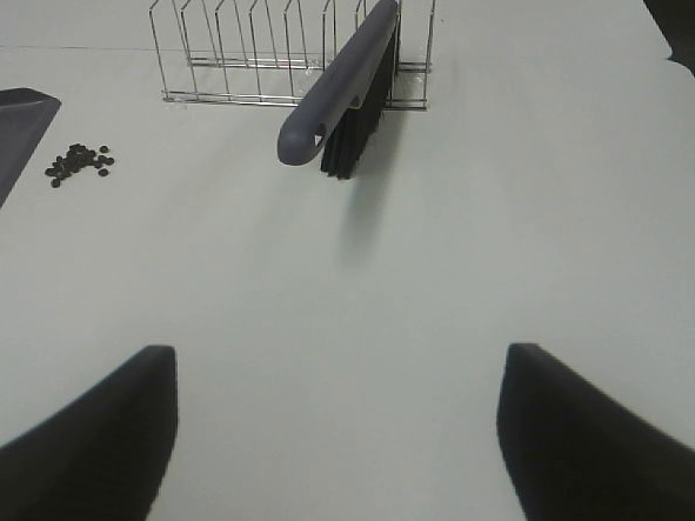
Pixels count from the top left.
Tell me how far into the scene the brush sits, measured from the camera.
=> 0.459 m
